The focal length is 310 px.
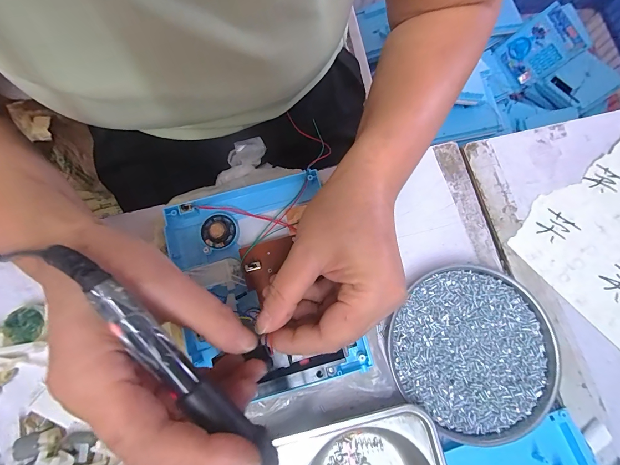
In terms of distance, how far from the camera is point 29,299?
0.925ft

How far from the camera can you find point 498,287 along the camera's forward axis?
0.27 metres

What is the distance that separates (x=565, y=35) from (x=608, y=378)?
832mm

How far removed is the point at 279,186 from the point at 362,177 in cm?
9.5

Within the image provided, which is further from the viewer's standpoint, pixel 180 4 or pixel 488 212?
pixel 488 212

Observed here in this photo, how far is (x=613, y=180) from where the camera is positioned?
31.1 cm

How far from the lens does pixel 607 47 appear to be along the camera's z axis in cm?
89.2

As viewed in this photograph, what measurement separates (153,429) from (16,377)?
245 mm

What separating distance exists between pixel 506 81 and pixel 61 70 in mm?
924

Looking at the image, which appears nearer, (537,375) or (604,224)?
(537,375)

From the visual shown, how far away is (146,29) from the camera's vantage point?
18.7 cm

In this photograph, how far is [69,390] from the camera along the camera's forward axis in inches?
4.73

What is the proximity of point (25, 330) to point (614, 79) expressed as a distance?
120.1 centimetres

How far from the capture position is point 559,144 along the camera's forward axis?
1.069 feet

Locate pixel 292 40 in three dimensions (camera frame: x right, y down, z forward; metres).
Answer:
(-0.012, -0.134, 0.219)

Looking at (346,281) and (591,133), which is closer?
(346,281)

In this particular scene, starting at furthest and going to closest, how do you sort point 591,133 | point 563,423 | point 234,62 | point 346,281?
1. point 591,133
2. point 563,423
3. point 234,62
4. point 346,281

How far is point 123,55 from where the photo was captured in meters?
0.20

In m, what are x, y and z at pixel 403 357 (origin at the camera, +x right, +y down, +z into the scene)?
(0.079, 0.106, 0.266)

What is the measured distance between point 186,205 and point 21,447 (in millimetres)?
223

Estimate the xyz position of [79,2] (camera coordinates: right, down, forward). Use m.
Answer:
(-0.123, -0.123, 0.168)

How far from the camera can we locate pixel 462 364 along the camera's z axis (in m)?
0.27

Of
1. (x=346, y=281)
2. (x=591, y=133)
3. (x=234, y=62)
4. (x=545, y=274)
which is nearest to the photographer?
(x=346, y=281)
